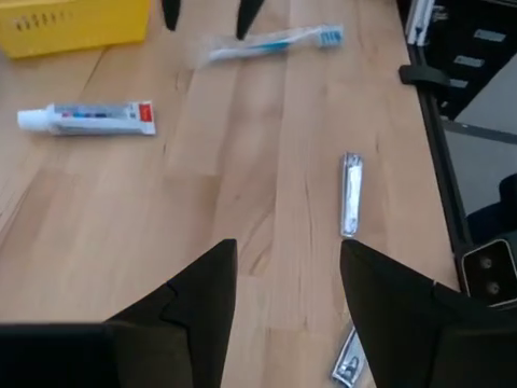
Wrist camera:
(1) To wedge a folded napkin into the gap between the toothbrush at 324,36 and the white toothpaste tube at 68,119, which side of the white toothpaste tube at 68,119 should it go against, from the camera's view: left or right?
Solution: right
(2) If the screen darkens row by row starting at the top, which of the white toothpaste tube at 68,119 or the toothbrush at 324,36 goes dark first?
Solution: the toothbrush
(3) Pushing the toothbrush at 324,36 over toward the white toothpaste tube at 68,119: right or left, camera view?
Solution: left
(4) Sweeping sideways from the photo's centre, which direction gets you to the yellow bin at 35,27 before you hit the edge, right or left?
Solution: left
